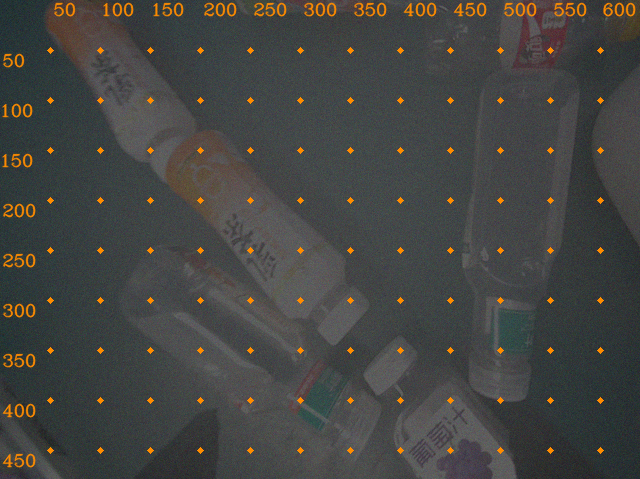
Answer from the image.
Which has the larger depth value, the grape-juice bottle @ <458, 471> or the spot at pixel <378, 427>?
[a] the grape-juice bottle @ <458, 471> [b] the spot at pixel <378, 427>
[b]
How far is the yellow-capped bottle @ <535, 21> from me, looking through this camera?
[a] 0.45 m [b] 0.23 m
[b]
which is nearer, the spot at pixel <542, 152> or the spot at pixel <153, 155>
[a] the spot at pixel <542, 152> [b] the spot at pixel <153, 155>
[a]
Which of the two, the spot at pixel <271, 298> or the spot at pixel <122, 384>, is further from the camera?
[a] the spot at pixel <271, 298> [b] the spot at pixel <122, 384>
[b]
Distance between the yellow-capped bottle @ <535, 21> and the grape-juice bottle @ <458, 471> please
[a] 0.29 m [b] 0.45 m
[a]
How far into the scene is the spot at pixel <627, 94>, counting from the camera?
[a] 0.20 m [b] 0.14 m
[a]
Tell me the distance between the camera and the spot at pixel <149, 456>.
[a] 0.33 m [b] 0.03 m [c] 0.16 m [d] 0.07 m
[a]
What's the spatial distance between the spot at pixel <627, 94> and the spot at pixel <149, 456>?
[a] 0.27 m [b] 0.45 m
[b]
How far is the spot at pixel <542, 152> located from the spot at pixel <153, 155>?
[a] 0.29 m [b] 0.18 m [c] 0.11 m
[a]
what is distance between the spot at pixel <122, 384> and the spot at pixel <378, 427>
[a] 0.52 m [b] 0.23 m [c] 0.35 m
[b]
